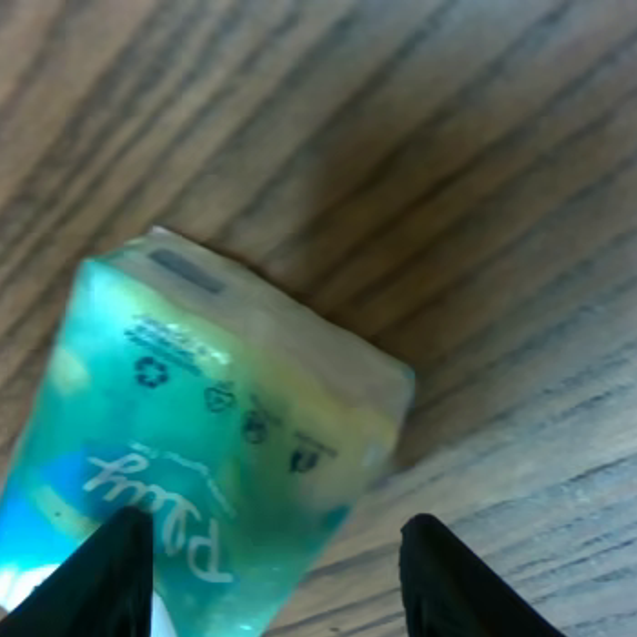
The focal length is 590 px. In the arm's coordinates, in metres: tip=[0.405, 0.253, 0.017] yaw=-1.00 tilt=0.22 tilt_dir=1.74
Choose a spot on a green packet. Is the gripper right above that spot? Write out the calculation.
Green packet: at (219, 410)
Where the gripper would land: (291, 541)
Error right in the picture ≈ -0.008 m
Error up in the picture ≈ 0.026 m
Picture right, in the arm's axes = (cos(yaw), sin(yaw)) = (cos(-1.00), sin(-1.00)) = (0.540, -0.841)
Picture up, in the arm's axes = (-sin(yaw), cos(yaw)) = (0.841, 0.540)
Move = error right · picture right + error up · picture up = -0.008 · (0.540, -0.841) + 0.026 · (0.841, 0.540) = (0.018, 0.021) m
Target = tip + move = (0.405, 0.253) + (0.018, 0.021) = (0.423, 0.274) m
Length of the move = √(0.018² + 0.021²) = 0.028 m
Lined up (within 0.02 m)? 0.028 ≥ 0.02, so no
